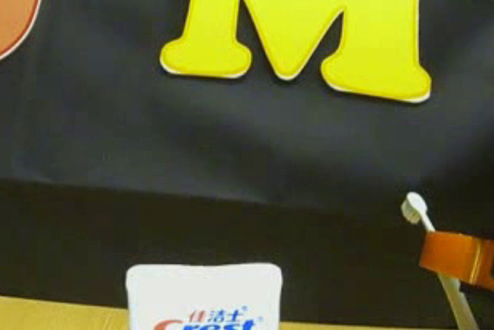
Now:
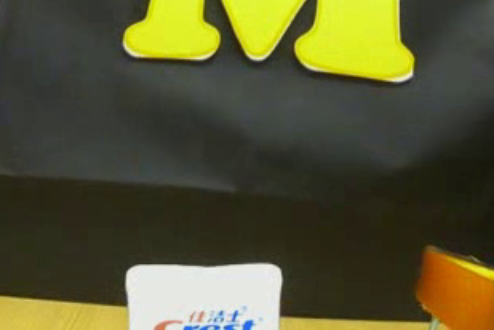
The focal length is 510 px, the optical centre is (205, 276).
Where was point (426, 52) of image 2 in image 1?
[442, 73]
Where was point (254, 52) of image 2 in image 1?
[284, 71]
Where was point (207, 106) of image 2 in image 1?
[238, 122]
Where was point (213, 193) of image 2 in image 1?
[243, 204]
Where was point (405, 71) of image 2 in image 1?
[423, 92]
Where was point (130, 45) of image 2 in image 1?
[166, 62]
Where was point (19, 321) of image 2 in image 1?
[55, 323]
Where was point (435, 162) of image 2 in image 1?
[449, 178]
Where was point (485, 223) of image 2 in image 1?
out of view
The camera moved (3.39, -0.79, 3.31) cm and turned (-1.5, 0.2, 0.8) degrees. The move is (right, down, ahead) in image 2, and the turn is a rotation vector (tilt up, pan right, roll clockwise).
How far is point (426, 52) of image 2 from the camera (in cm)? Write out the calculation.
In image 1: (442, 73)
Lens distortion: too large to triangulate
Estimated depth ≈ 52.9 cm
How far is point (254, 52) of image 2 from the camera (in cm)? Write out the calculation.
In image 1: (284, 71)
Lens distortion: too large to triangulate
Estimated depth ≈ 53.2 cm
